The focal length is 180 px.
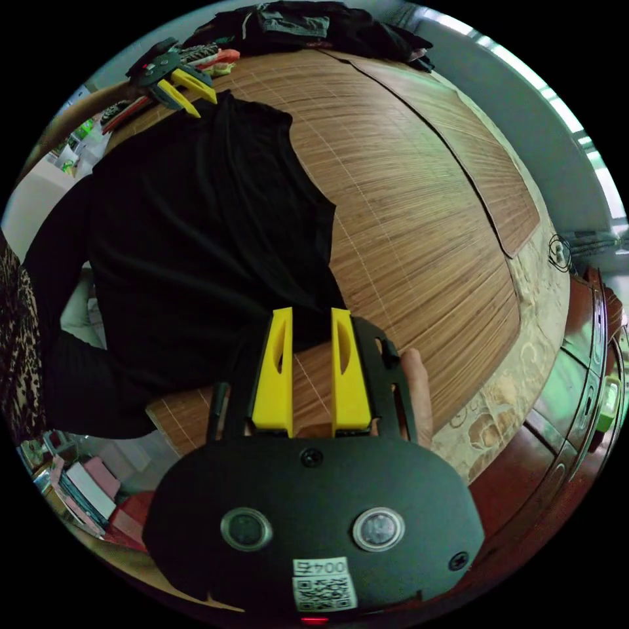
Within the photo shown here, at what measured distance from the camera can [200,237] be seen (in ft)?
0.687

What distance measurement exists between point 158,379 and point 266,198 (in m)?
0.314

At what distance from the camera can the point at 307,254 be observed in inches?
9.21

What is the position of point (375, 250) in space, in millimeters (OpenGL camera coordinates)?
(92, 105, -262)

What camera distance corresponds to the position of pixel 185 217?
20.5 cm

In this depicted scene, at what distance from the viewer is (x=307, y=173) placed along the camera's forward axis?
0.782ft

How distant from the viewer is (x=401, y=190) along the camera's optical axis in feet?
0.863

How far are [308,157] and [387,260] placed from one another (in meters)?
0.220

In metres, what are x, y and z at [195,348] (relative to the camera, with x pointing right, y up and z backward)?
(-0.165, -0.040, -0.214)

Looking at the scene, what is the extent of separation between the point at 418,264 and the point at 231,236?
0.295 meters

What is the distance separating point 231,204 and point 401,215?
0.896 ft

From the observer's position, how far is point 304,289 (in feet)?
0.765

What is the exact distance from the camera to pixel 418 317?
276 millimetres

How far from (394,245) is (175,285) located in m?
0.334

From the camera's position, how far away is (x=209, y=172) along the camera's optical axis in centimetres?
20.6

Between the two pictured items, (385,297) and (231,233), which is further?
(385,297)

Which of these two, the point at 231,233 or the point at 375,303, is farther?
the point at 375,303

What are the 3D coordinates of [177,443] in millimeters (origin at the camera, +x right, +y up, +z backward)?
(-245, -220, -218)

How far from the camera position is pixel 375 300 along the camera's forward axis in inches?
10.41

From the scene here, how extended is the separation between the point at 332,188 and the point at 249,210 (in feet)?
0.441

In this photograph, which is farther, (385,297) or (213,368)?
(385,297)
